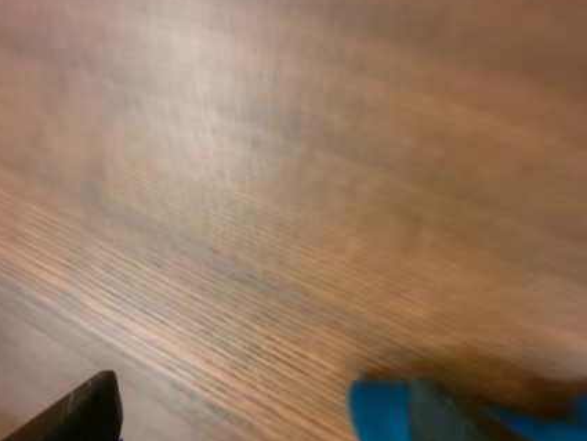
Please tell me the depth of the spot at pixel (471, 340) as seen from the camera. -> Around 15.5 cm.
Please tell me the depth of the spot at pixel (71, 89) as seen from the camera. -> Around 19.8 cm.
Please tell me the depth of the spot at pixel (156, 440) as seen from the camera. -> Around 19.3 cm.
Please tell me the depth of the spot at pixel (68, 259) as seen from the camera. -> Around 20.2 cm.
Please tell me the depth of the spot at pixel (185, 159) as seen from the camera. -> Around 18.3 cm.
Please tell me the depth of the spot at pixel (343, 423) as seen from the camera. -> Around 16.9 cm.
